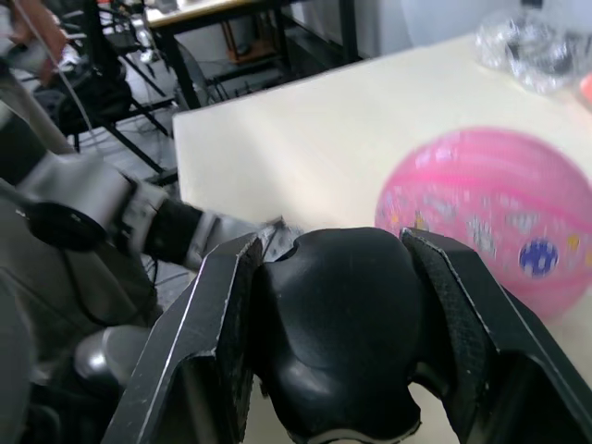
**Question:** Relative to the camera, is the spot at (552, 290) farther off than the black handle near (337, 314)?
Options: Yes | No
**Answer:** Yes

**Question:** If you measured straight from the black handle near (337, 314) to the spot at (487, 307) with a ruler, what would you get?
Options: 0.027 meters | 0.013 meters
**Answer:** 0.027 meters

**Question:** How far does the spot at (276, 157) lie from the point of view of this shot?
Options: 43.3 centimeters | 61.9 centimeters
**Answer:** 61.9 centimeters

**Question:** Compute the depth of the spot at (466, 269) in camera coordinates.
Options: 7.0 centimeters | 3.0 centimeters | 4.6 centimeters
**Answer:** 7.0 centimeters

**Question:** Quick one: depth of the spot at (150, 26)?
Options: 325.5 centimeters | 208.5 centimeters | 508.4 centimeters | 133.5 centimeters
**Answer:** 133.5 centimeters

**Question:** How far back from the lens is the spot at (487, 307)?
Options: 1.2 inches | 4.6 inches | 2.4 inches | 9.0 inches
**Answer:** 2.4 inches

